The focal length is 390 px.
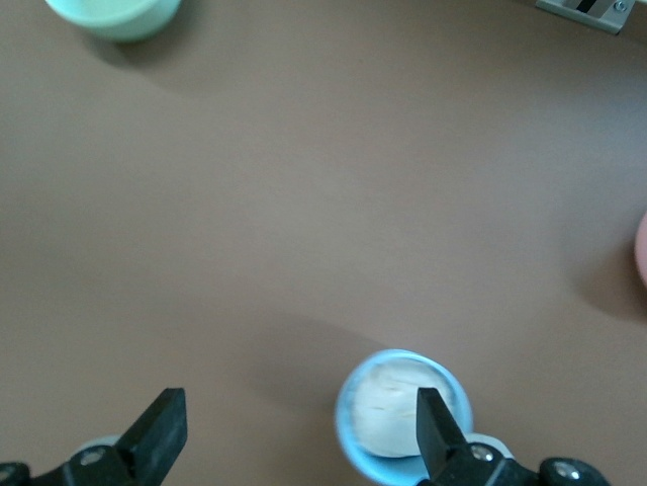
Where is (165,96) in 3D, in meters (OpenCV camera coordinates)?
(-0.163, -0.152, 0.392)

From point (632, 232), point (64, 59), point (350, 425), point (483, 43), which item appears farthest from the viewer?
point (64, 59)

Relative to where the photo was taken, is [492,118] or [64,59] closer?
[492,118]

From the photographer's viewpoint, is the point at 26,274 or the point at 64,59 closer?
the point at 26,274

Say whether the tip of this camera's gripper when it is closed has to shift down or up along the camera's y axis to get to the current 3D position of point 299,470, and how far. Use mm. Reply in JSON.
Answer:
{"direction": "down", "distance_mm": 128}

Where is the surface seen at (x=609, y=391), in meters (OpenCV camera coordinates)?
(0.231, 0.118, 0.318)

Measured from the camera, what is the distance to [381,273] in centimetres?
34.8

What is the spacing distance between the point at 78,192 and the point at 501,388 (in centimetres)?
43.4

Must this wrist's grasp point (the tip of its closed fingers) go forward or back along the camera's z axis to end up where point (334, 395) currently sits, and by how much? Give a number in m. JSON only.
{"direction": "forward", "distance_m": 0.173}

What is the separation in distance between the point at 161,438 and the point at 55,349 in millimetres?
314

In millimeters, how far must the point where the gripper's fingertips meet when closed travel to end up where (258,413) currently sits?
202

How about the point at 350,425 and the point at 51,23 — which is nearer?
the point at 350,425

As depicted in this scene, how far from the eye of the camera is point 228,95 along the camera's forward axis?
1.267 feet

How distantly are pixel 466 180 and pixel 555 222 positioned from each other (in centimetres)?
8.4

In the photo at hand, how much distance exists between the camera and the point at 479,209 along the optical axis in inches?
13.72

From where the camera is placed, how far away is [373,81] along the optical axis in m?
0.38

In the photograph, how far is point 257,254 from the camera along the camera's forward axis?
36.1cm

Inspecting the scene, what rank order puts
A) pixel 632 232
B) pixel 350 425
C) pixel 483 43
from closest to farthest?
pixel 350 425 → pixel 632 232 → pixel 483 43

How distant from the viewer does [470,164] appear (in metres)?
0.35

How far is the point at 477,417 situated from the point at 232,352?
21.8 cm

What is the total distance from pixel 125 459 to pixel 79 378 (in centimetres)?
30.9

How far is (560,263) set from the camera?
0.34 m

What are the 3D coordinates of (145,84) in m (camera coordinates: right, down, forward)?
(-0.185, -0.166, 0.396)

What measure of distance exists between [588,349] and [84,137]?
510mm

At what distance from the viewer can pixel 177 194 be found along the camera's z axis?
377mm

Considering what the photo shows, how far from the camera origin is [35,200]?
0.39 metres

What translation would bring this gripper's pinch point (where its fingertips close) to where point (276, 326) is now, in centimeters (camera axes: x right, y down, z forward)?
(-3.5, 0.8, 18.6)
